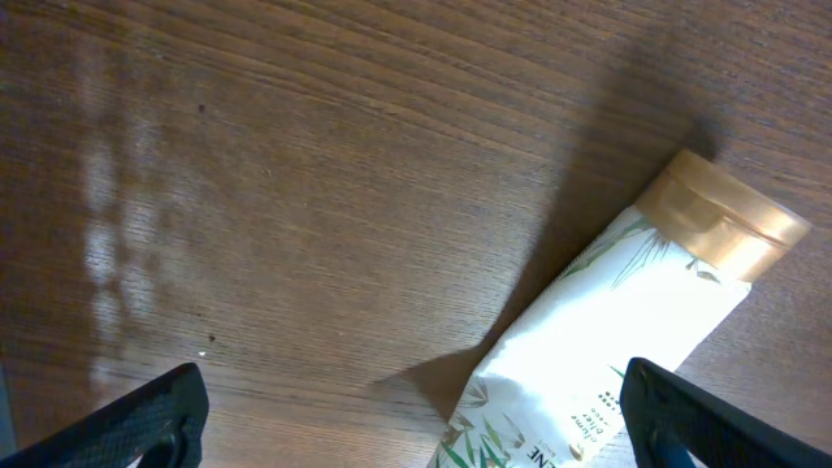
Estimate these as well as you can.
[request] Straight-line distance, gripper fingertips to the gold cap (inches)? Format: JSON
[reply] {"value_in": 4.5}
[request] how far left or right do the fingers have to go to be in line with the tube
(Unit: inches) Format: JSON Positive means right.
[reply] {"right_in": 3.2}
[request] How far ahead of the fingertips is the tube, measured along the gripper's pointing direction (inches)? Format: JSON
[reply] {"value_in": 2.3}
